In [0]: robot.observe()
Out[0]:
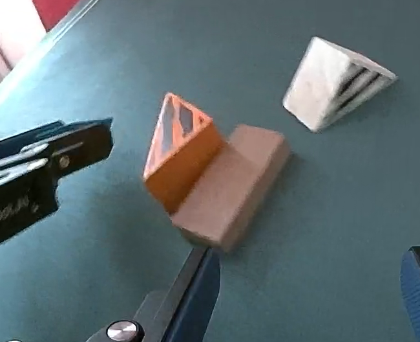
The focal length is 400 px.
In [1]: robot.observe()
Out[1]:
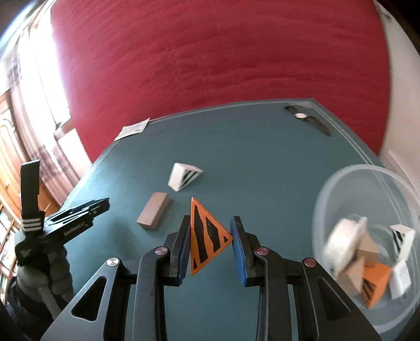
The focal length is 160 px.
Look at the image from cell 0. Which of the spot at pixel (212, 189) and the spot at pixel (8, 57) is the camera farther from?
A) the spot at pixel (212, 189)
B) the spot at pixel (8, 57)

B) the spot at pixel (8, 57)

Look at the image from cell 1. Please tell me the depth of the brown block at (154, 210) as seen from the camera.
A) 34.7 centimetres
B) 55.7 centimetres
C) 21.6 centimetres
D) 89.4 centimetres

C) 21.6 centimetres

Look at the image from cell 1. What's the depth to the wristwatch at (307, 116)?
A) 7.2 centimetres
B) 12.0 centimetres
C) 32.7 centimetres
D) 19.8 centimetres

C) 32.7 centimetres

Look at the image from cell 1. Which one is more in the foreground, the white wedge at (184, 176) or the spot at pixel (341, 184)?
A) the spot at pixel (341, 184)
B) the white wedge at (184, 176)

A) the spot at pixel (341, 184)

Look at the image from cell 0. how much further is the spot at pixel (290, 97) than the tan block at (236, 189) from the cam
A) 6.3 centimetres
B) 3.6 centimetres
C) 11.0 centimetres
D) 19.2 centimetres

B) 3.6 centimetres

